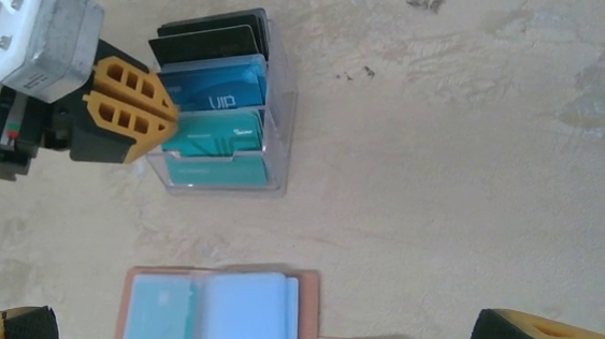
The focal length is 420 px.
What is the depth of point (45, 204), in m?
0.414
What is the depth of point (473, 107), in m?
0.296
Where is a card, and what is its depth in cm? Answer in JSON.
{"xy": [233, 41], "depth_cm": 30.1}
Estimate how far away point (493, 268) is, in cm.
25.7
